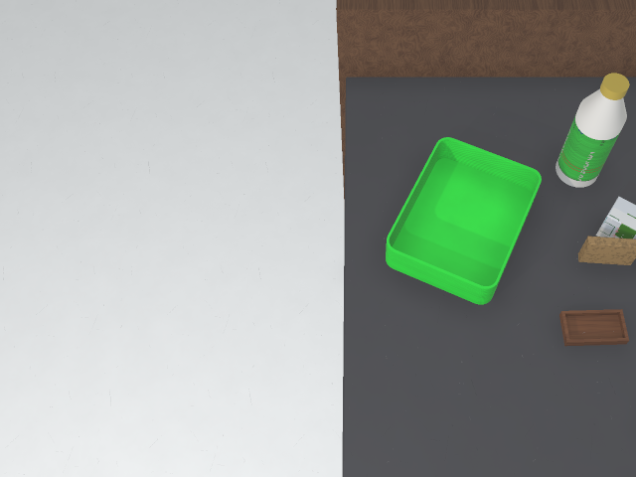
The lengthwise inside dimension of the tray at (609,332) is 0.067 m.
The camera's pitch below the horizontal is 61°.
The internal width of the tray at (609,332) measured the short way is 0.033 m.
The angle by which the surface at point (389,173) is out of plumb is 90°.
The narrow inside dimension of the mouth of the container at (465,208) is 0.138 m.
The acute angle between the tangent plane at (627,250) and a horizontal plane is 88°.
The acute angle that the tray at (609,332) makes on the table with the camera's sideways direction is 0°.
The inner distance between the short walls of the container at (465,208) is 0.183 m.
